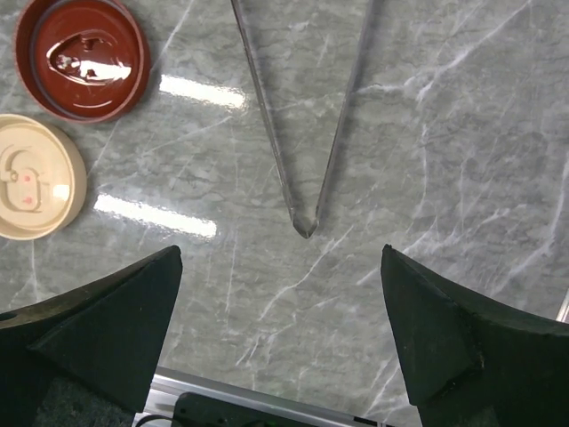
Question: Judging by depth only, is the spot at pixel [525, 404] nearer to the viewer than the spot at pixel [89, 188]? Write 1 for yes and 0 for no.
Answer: 1

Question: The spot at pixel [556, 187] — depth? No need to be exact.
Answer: 31 cm

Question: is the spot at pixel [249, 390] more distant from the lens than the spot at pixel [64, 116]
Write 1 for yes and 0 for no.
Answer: 1

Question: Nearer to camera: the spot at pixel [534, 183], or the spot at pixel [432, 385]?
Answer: The spot at pixel [432, 385]

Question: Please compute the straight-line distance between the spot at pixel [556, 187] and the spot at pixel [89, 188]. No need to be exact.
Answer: 44 cm

